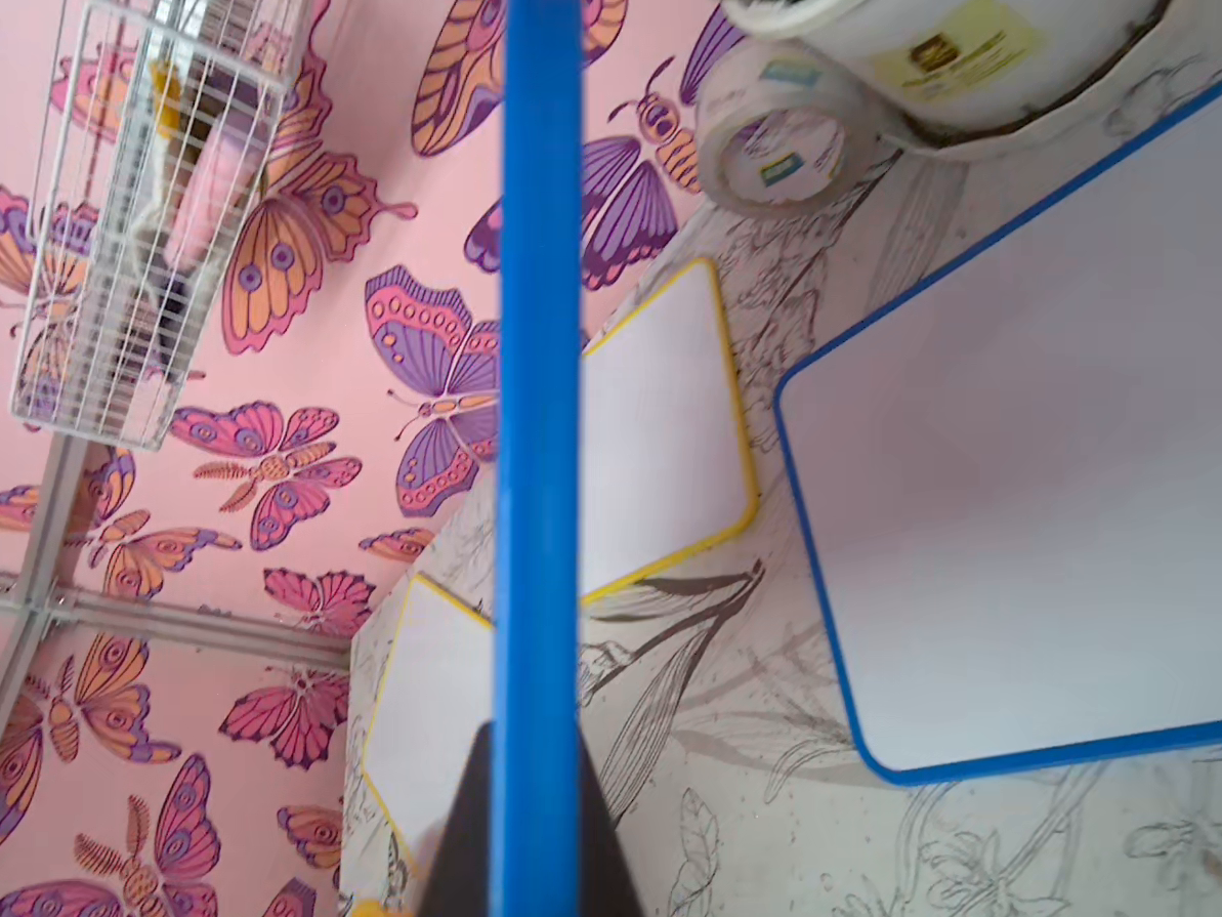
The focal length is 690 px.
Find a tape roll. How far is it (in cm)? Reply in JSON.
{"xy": [756, 177], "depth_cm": 46.4}
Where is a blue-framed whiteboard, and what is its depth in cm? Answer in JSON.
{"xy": [1159, 454], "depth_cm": 26.5}
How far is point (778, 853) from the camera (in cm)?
34.6
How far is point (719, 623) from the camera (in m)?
0.423
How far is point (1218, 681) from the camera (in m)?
0.233
